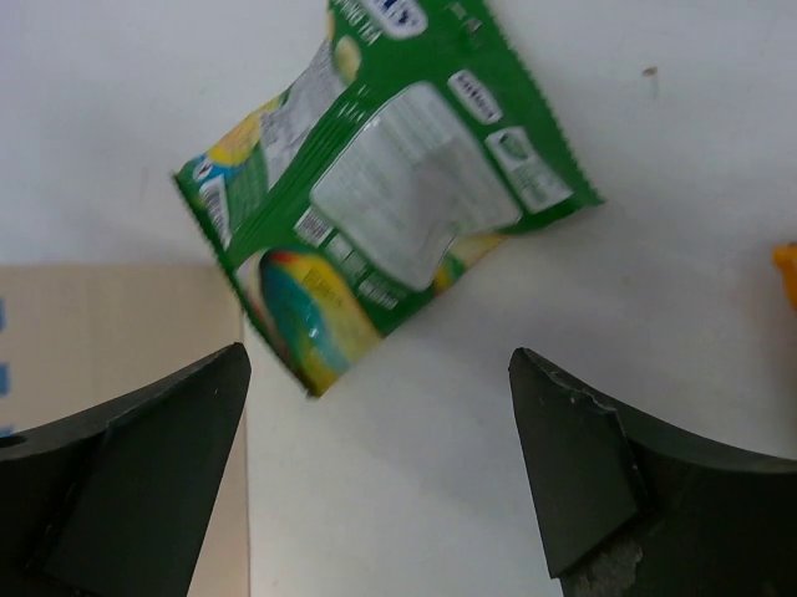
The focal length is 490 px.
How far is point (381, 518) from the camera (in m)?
0.23
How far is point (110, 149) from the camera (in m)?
0.30
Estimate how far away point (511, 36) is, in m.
0.18
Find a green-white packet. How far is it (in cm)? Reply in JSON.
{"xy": [414, 148], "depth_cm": 15.6}
